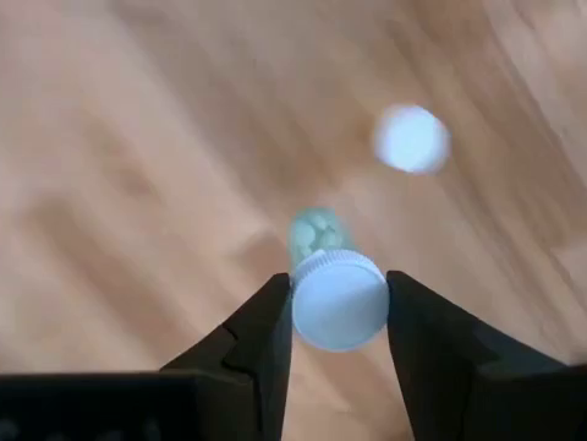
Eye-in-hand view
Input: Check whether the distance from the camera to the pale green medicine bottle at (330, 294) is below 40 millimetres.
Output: no
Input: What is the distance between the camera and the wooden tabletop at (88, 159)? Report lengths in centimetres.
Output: 24.0
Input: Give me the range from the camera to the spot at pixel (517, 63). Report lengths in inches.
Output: 8.1
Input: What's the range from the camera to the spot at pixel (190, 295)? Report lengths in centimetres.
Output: 26.1
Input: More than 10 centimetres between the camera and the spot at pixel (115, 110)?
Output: yes
